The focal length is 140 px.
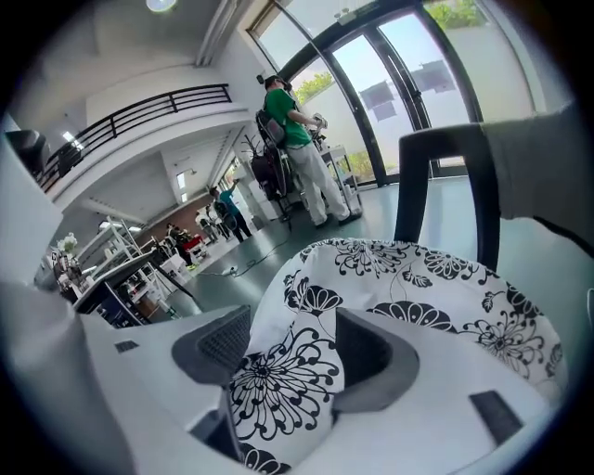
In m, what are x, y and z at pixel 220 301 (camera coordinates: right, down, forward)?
(-0.674, 0.570, 1.144)

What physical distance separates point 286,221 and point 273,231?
0.349 meters

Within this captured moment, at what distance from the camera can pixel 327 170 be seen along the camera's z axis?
3.985 feet

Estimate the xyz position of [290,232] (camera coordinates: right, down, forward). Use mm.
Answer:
(-52, -106, 1927)

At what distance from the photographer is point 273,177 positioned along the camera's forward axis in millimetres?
2277

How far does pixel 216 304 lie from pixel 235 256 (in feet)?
3.478

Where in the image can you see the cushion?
(418, 297)

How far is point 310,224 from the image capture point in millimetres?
1861

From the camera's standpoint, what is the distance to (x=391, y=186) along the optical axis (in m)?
1.779

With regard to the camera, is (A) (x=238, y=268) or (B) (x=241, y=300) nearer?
(B) (x=241, y=300)

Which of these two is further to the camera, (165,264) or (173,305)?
(165,264)

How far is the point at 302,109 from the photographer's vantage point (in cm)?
200.3

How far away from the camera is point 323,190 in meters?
1.277

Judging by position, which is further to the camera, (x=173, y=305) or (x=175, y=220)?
(x=175, y=220)

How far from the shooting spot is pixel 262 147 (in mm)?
2687

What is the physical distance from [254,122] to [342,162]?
2.077 m

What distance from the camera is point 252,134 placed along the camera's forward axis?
8.687 feet

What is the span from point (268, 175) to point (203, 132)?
1648mm
